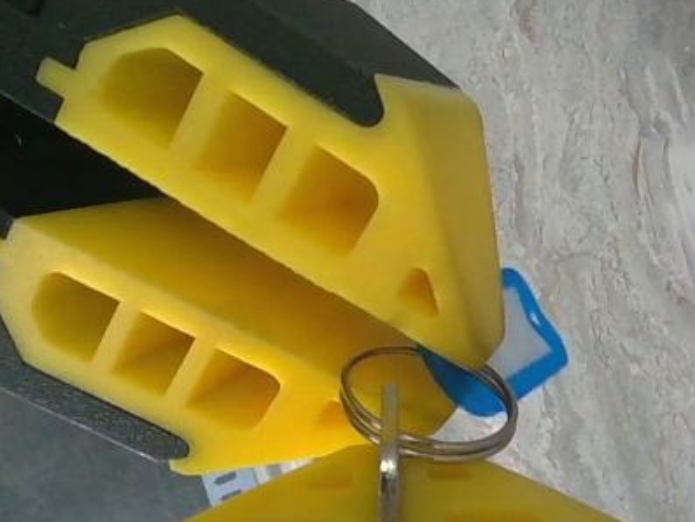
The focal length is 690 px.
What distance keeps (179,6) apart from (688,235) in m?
0.289

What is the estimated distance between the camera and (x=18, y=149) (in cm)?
10.4

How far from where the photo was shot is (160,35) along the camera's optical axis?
7.5cm

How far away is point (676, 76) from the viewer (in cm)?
30.4

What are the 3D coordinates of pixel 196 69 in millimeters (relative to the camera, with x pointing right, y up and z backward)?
(-18, 24, -83)

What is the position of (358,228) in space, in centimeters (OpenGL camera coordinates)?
(0.1, 0.4, -8.6)

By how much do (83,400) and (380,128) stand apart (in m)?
0.056

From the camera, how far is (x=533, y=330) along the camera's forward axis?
0.098 metres

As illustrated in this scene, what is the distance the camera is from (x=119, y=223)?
0.094 m

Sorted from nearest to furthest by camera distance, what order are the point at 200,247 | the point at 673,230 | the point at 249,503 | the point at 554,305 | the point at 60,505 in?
the point at 249,503 → the point at 200,247 → the point at 673,230 → the point at 554,305 → the point at 60,505

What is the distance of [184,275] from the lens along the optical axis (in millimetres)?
92

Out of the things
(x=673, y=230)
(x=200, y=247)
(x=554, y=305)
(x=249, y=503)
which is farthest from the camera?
(x=554, y=305)

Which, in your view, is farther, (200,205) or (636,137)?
(636,137)

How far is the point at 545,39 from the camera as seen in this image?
13.09 inches

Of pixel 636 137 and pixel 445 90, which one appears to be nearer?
pixel 445 90

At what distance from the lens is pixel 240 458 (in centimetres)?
9.6

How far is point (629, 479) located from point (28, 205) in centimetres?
30.5

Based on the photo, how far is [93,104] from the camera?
3.14 inches

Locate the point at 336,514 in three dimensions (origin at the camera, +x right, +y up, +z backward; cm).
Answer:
(-0.1, -2.6, -7.3)

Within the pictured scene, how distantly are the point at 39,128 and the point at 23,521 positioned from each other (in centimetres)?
49.9

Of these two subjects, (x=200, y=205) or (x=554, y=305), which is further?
(x=554, y=305)

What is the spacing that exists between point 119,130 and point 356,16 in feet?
0.127
